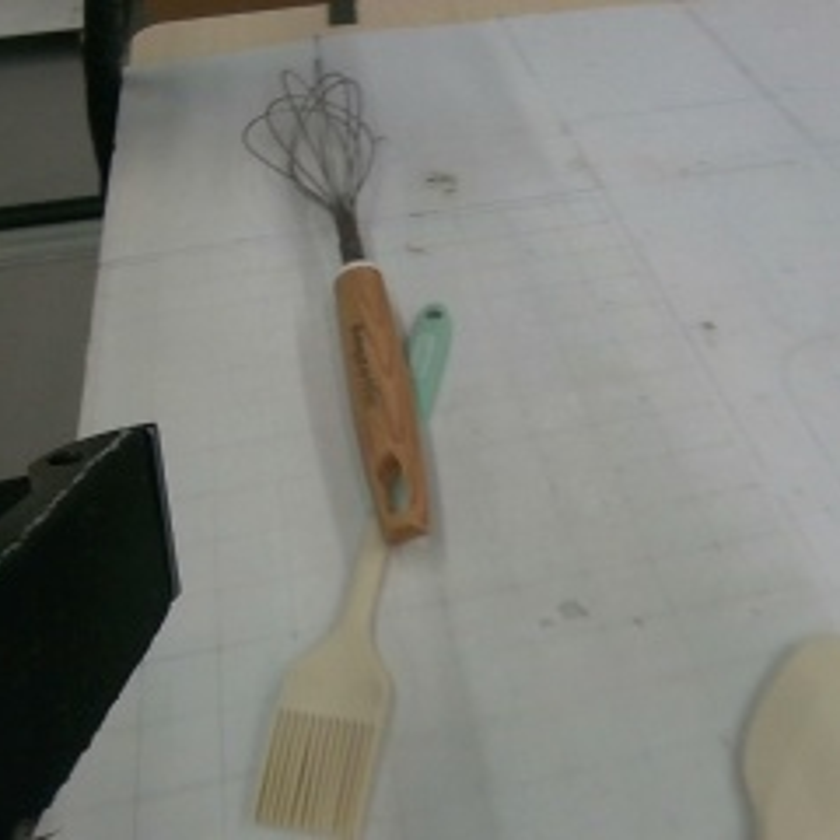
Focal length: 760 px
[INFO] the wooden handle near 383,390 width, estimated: 0.8 in.
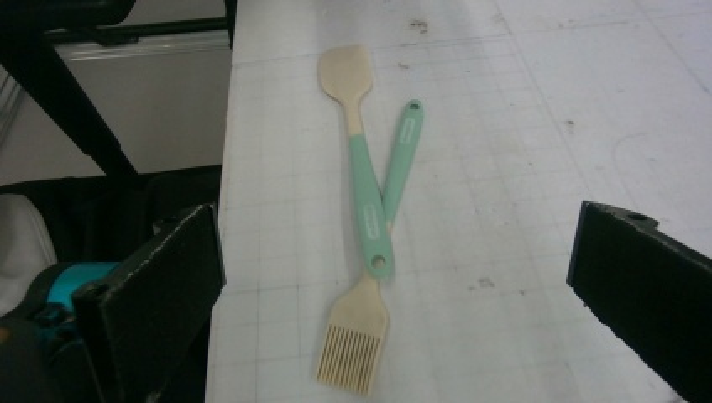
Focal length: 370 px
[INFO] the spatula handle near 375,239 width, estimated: 0.7 in.
